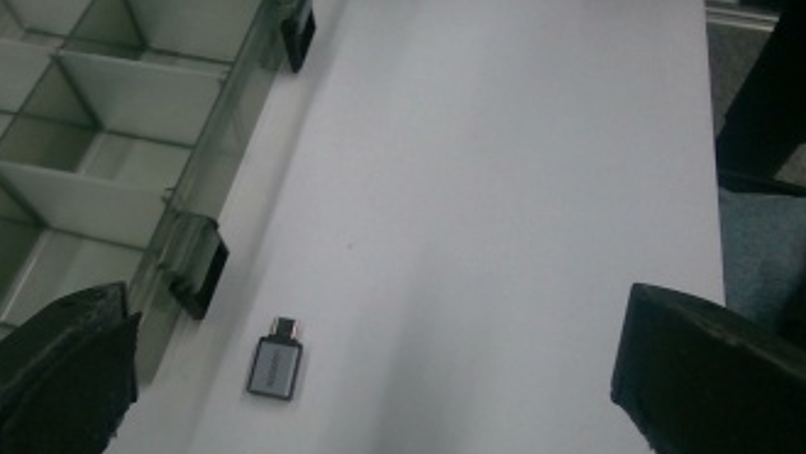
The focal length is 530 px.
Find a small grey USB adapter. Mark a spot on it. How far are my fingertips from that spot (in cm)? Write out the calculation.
Where the fingertips would meet: pixel (372, 306), depth: about 11.4 cm
Small grey USB adapter: pixel (279, 350), depth: about 17.2 cm
Ahead = object depth - fingertip depth = 17.2 - 11.4 = 5.8 cm
Right of the fingertips: about -2.5 cm
Down from the fingertips: about 1.8 cm
Straight-line distance = sqrt(ahead^2 + right^2 + down^2) = sqrt(5.8^2 + (-2.5)^2 + 1.8^2) = 6.6 cm
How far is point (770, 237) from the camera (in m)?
0.28
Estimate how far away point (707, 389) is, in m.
0.07
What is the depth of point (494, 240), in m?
0.20
